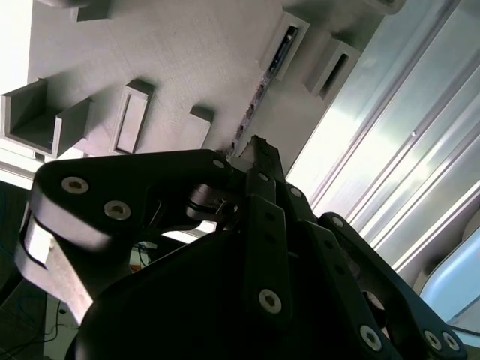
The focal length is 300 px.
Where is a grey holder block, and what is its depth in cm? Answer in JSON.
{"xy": [137, 95], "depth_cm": 20.6}
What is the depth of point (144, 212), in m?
0.080
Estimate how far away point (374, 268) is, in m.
0.105
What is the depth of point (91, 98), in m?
0.220
